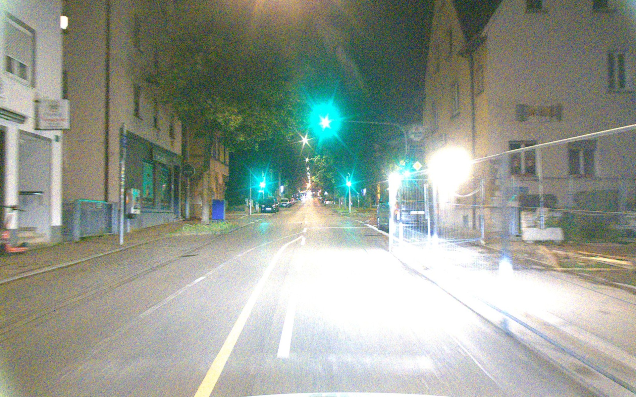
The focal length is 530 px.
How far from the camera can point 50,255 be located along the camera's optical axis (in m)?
14.3

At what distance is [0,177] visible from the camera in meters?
13.8

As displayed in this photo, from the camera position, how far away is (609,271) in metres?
10.3

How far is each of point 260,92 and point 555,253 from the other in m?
19.0

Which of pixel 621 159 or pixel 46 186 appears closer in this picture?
pixel 46 186

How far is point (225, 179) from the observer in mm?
53216

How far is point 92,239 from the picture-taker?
19.2 m

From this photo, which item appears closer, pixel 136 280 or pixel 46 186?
pixel 136 280

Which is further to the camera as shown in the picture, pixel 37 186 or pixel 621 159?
pixel 621 159

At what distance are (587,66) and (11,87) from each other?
790 inches

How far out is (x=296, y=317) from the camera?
6.87 meters

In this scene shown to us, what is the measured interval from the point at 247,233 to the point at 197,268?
1199cm

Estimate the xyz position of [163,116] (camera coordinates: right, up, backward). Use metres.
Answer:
(-8.59, 4.06, -28.77)

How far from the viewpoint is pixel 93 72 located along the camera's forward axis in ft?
73.5

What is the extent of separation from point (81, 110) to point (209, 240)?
7733mm

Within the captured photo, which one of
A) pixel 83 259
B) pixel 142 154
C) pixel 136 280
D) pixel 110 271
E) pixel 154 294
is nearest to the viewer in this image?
pixel 154 294

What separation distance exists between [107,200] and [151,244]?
505 centimetres

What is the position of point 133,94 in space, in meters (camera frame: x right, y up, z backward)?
(-8.48, 4.33, -23.97)

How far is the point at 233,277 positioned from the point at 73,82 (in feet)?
52.0

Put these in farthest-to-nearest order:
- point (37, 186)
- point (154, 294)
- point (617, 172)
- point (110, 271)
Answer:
point (617, 172) → point (37, 186) → point (110, 271) → point (154, 294)

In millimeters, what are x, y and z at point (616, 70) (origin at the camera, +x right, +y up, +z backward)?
(11704, 4757, -21332)

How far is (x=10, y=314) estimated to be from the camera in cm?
760

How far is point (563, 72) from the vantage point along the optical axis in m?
21.1
